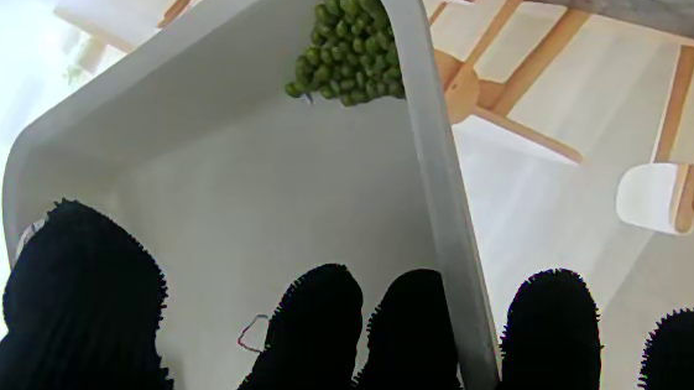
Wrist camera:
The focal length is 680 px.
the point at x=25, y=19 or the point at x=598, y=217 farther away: The point at x=25, y=19.
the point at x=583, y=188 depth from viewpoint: 45.2 cm.
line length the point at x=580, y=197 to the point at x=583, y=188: 0.7 cm.
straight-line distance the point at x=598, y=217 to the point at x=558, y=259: 3.9 cm.
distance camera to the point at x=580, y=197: 45.0 cm.
